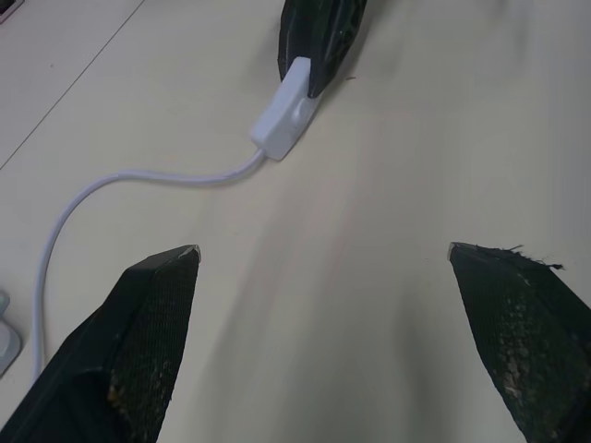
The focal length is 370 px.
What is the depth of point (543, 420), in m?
0.07
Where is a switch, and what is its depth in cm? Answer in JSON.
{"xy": [285, 120], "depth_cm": 20.1}
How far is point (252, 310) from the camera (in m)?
0.18
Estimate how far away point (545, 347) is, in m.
0.07
